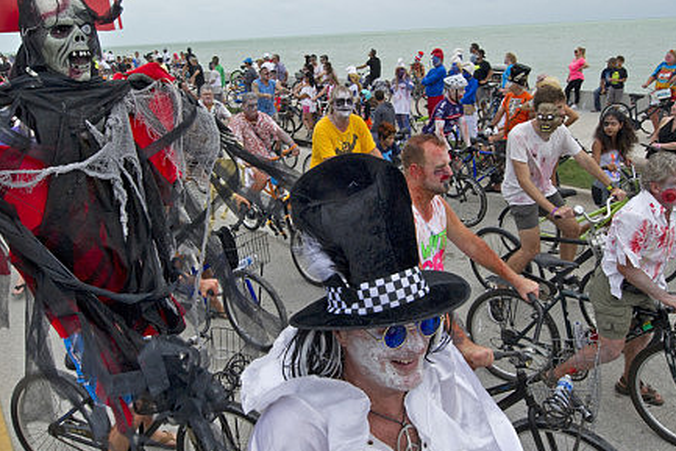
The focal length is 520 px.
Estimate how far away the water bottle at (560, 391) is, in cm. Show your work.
Endpoints: (569, 375), (557, 412)
Physical size: about 20.1 cm
Apparent size = sqrt((569 - 557)^2 + (412 - 375)^2) = 39 px
Depth = focal length * physical size / apparent size = 520 * 20.1 / 39 = 268.0 cm
